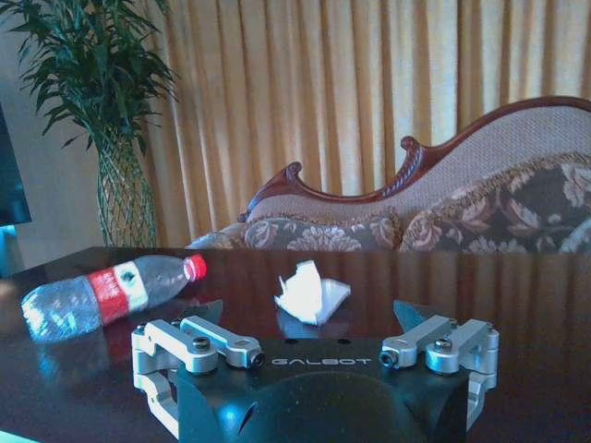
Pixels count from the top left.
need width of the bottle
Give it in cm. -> A gripper closing on the bottle needs an opening of about 6.2 cm.
